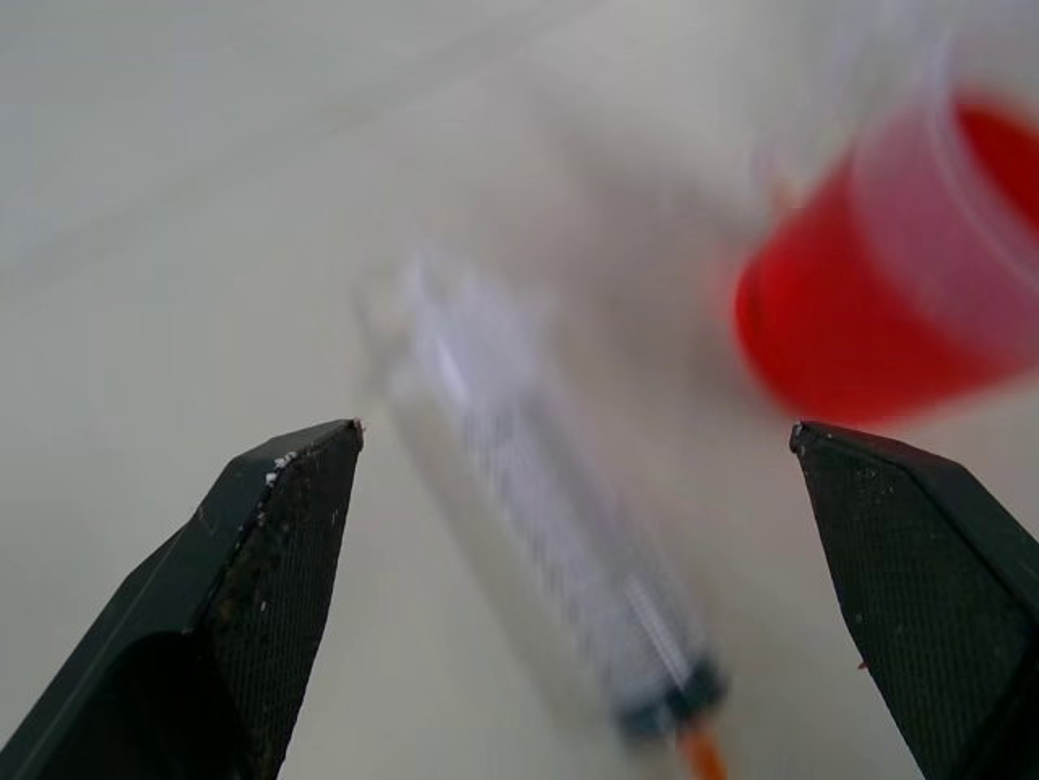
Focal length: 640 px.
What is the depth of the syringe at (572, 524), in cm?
17.3
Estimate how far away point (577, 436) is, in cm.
17.8
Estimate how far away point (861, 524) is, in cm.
8.2
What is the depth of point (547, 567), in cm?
17.1
